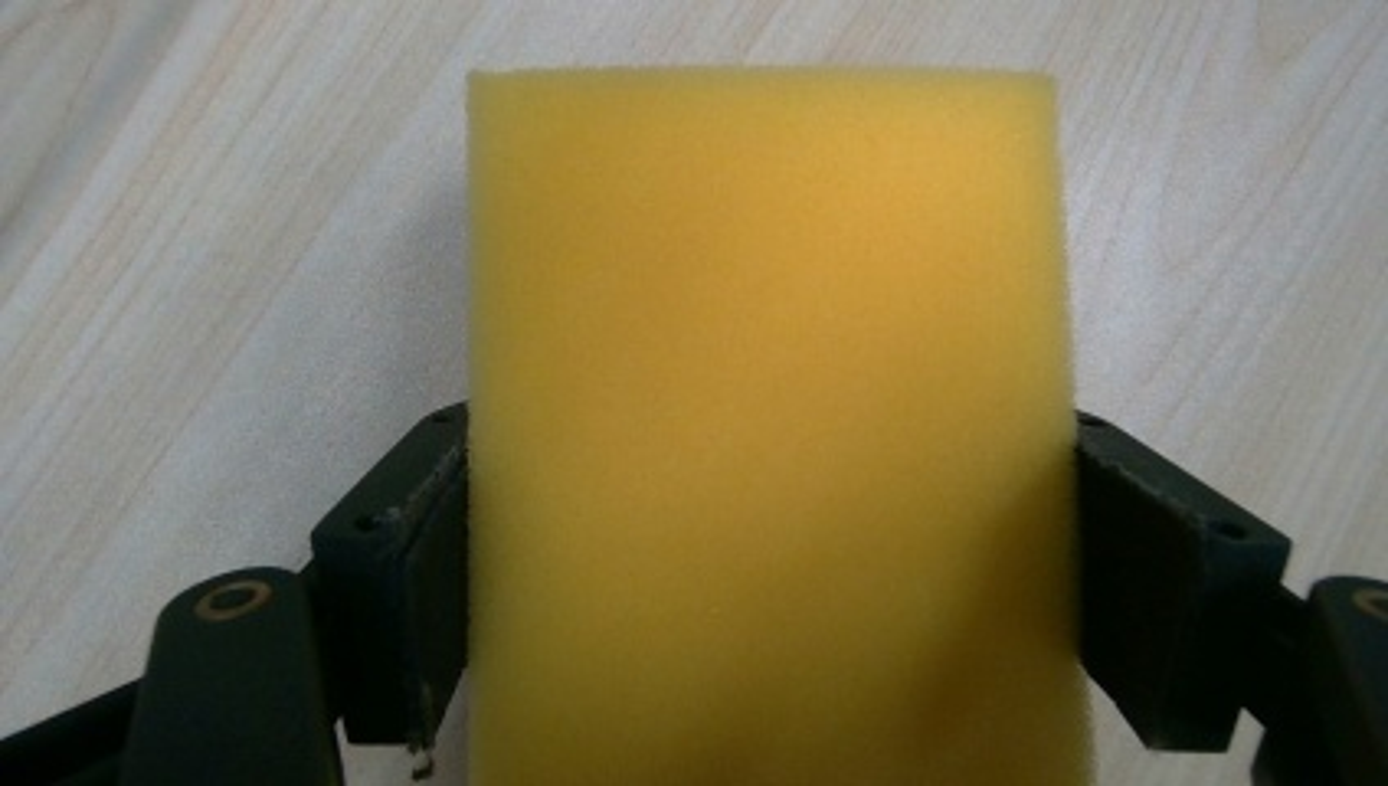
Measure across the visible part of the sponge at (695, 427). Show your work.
Actual span ≈ 6.6 cm
Edge pixels: (473, 427), (1072, 427)
Apparent span = 1072 − 473 = 599 px
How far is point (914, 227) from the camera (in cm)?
7.1
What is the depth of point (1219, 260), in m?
0.12
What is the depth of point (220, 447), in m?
0.10
